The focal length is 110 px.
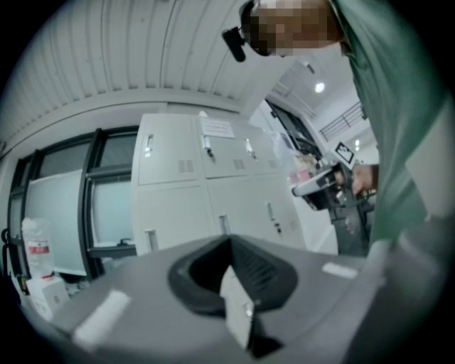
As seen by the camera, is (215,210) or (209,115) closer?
(215,210)

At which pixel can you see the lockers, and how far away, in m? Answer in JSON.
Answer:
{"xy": [212, 186], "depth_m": 0.484}

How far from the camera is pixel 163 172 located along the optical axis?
1.357 feet

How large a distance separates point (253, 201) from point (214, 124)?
524 millimetres

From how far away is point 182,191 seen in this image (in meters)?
0.422

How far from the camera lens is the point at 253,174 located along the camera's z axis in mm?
610

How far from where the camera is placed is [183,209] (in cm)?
39.9

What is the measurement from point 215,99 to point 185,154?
4.451 feet

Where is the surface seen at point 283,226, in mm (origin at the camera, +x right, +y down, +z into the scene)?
(329, 261, 573)

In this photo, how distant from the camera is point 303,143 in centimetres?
323.8

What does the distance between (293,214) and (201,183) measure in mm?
620

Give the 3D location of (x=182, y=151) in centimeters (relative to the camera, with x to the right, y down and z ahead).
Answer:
(-22.3, -15.3, 48.3)

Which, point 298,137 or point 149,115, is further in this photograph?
point 298,137

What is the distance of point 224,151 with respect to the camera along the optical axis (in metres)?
0.583

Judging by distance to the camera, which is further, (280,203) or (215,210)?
(280,203)

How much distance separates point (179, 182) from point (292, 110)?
5.877 meters

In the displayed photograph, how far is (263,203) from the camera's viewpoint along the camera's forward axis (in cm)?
56.4

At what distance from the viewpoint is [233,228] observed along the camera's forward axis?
448 millimetres
